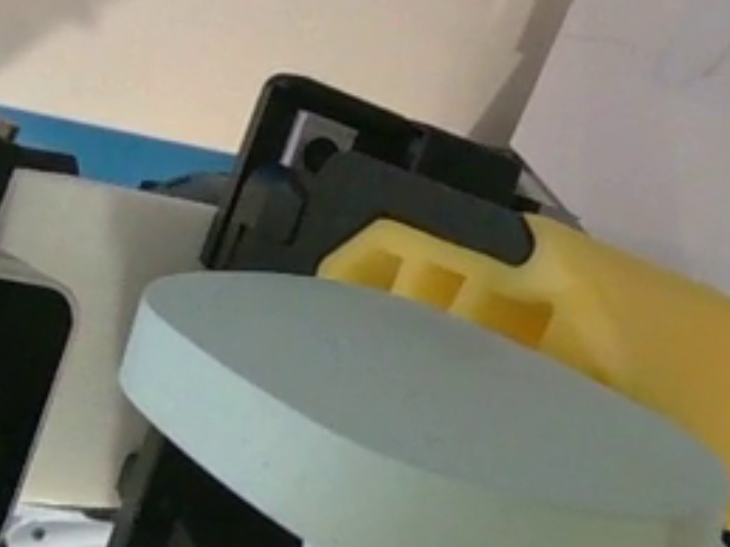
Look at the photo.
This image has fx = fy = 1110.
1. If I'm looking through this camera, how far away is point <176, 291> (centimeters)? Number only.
10.2
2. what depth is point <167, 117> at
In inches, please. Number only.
27.9
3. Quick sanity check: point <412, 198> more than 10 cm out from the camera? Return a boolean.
True
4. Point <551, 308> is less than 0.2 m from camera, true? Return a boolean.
True
